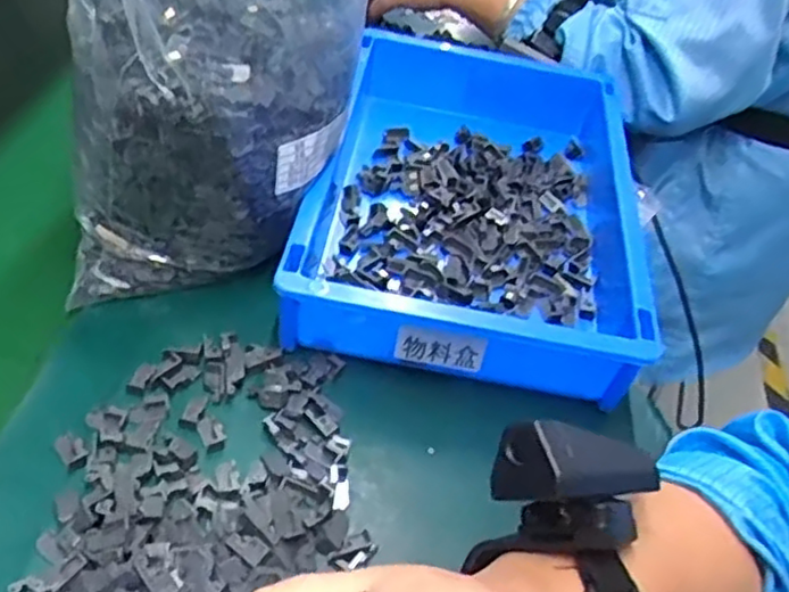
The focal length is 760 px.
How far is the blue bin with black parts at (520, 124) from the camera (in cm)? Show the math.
Endpoints: (274, 274), (661, 347)
Real size: about 27.6 cm
Size in the image = sqrt((661 - 274)^2 + (347 - 274)^2) = 394 px
Distance = focal length * real size / size in the image = 760 * 27.6 / 394 = 53.2 cm
